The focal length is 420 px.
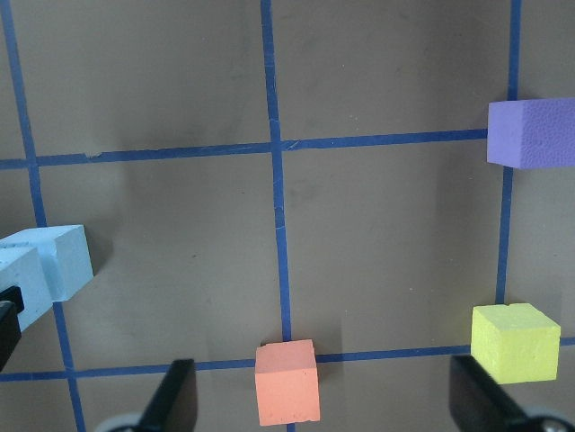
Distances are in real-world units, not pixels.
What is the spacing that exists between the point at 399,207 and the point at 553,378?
0.23m

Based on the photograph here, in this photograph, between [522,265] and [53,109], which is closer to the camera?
[53,109]

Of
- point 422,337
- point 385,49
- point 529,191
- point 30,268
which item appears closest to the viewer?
point 30,268

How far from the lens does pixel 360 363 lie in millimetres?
472

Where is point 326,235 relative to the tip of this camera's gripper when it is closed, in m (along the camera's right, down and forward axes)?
(0.027, -0.037, 0.279)

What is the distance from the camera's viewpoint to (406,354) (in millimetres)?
470

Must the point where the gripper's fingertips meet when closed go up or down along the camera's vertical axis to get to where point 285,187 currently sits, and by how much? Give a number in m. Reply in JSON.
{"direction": "up", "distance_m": 0.087}

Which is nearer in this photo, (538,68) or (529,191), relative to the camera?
(538,68)

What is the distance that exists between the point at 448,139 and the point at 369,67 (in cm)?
10.7

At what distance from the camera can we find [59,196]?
0.42 m

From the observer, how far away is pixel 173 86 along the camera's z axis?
1.323 ft

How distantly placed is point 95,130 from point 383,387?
41.5 centimetres

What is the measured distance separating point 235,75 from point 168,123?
0.267 ft

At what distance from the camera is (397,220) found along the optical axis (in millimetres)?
437

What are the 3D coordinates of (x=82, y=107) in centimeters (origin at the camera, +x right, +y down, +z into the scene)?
(-20.1, -10.5, 40.6)

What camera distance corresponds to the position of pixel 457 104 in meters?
0.41

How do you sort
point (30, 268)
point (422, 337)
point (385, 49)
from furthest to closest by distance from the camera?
point (422, 337), point (385, 49), point (30, 268)

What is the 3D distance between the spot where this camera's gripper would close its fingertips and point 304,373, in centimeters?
26.5

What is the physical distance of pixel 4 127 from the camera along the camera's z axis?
408mm

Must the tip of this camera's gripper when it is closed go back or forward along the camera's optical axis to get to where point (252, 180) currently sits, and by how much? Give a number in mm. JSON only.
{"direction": "forward", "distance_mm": 265}

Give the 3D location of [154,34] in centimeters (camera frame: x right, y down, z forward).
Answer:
(-12.7, -17.1, 39.3)

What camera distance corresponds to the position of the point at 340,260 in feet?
1.46

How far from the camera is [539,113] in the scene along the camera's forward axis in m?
0.36

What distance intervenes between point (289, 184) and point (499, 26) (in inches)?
9.89

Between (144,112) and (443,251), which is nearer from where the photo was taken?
(144,112)

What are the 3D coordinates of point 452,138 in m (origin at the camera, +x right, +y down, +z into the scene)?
(0.164, -0.078, 0.420)

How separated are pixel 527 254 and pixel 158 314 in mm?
404
